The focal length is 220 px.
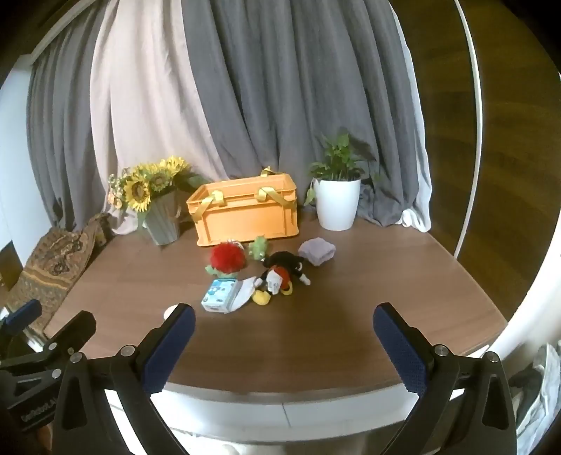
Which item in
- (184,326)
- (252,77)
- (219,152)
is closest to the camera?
(184,326)

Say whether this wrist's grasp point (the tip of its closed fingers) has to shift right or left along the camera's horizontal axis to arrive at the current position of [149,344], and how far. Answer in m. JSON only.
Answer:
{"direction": "left", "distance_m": 0.053}

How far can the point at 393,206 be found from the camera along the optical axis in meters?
0.586

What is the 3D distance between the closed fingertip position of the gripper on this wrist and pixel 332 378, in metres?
0.210

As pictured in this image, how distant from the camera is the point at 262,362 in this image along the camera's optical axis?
0.285 meters

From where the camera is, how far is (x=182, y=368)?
0.269m

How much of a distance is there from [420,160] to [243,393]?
2.297 ft

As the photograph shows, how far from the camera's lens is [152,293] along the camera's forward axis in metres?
0.427

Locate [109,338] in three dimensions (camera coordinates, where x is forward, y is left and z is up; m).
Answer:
(0.301, 0.357, -0.200)

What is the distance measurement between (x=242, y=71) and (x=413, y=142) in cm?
53.5

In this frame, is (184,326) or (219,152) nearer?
(184,326)

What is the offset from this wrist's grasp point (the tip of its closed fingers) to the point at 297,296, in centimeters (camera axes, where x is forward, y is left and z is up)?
(27.6, -2.5, -7.0)

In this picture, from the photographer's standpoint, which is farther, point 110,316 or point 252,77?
point 252,77

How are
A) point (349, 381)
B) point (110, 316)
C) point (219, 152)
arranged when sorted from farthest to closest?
point (219, 152)
point (110, 316)
point (349, 381)

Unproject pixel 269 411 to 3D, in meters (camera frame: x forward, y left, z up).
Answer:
(0.287, 0.026, -0.293)

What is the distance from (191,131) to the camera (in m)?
0.590

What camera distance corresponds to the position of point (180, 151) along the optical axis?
0.621 metres

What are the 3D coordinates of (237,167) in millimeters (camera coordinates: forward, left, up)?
(725, 164, 261)

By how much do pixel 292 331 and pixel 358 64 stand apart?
0.690 meters

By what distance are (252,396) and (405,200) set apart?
62.1 cm

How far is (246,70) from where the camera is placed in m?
0.485

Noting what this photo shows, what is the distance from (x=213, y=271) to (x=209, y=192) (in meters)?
0.323

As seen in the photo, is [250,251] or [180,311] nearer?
[180,311]

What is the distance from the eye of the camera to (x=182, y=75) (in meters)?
0.509

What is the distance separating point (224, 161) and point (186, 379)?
685 mm

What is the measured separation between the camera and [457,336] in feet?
0.856

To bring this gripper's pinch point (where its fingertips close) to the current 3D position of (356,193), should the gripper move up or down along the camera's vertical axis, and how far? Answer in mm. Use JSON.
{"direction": "up", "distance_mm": 168}
